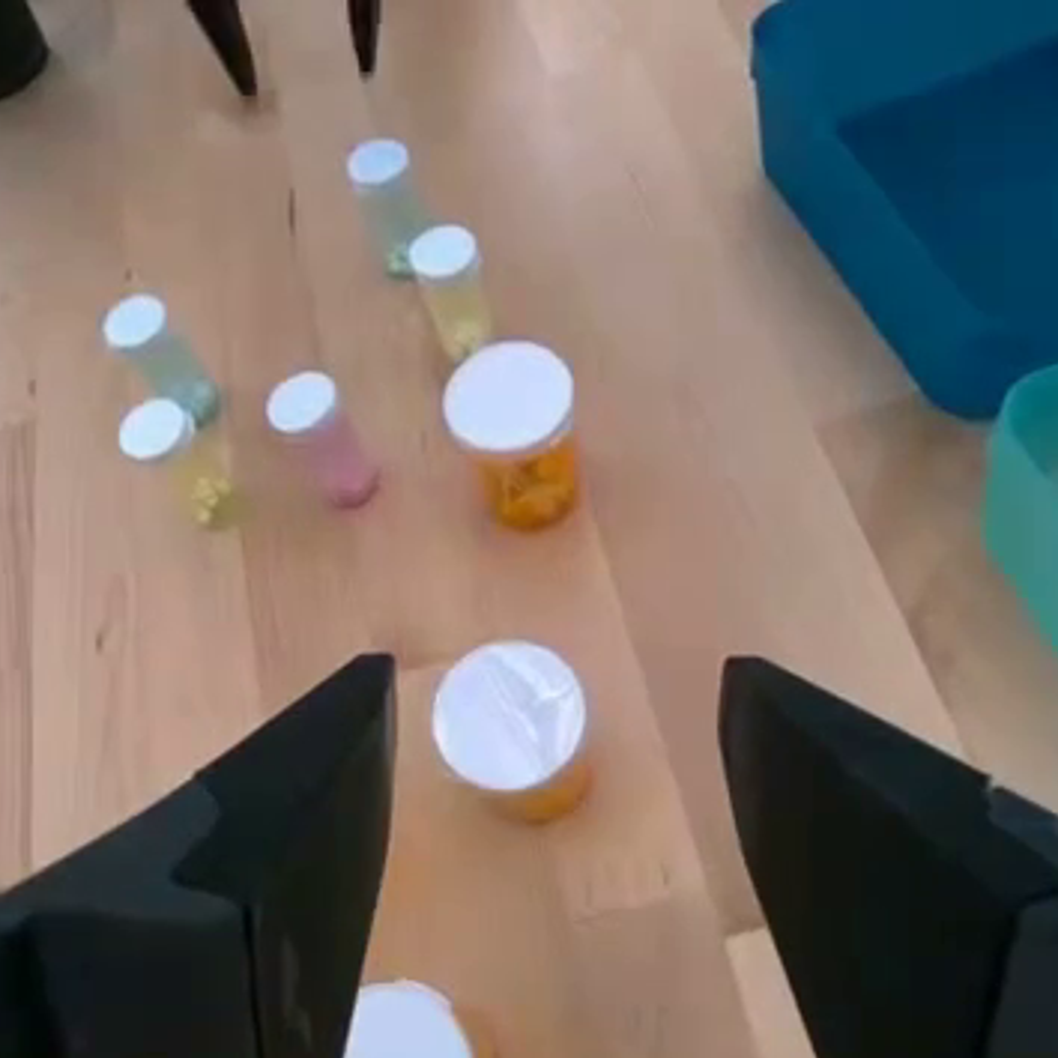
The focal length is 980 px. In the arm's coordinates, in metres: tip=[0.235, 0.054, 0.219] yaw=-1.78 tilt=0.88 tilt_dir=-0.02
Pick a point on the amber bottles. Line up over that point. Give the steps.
Amber bottles: pixel (509, 727)
Going straight down, the gripper lands at: (673, 941)
Gap right in the image ≈ -0.039 m
Gap up in the image ≈ 0.052 m
Image right, in the arm's axes = (cos(yaw), sin(yaw)) = (cos(-1.78), sin(-1.78)) = (-0.208, -0.978)
Image up, in the arm's axes = (-sin(yaw), cos(yaw)) = (0.978, -0.208)
Move = gap right × image right + gap up × image up = -0.039 × (-0.208, -0.978) + 0.052 × (0.978, -0.208) = (0.059, 0.027) m
Target = tip + move = (0.235, 0.054) + (0.059, 0.027) = (0.294, 0.081) m
Distance to move = √(0.059² + 0.027²) = 0.065 m
Already lined up (within 0.02 m)? 0.065 ≥ 0.02, so no
